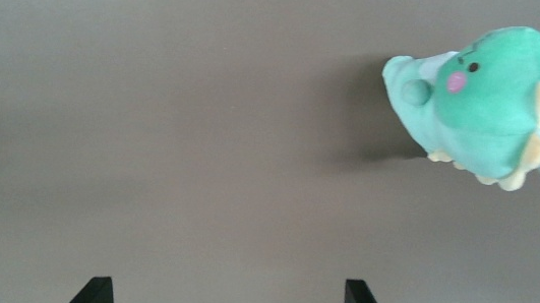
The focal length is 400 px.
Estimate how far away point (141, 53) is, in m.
0.451
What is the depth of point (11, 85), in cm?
46.3
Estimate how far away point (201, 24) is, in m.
0.441
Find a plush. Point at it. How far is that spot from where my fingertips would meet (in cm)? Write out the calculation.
Where the fingertips would meet: at (232, 289), depth ≈ 16.4 cm
Plush: at (490, 108), depth ≈ 30.1 cm
Ahead = object depth - fingertip depth = 30.1 - 16.4 = 13.7 cm
Right of the fingertips ≈ 19.0 cm
Down from the fingertips ≈ -8.9 cm
Total distance = √(ahead² + right² + down²) = √(13.7² + 19.0² + (-8.9)²) = 25.1 cm
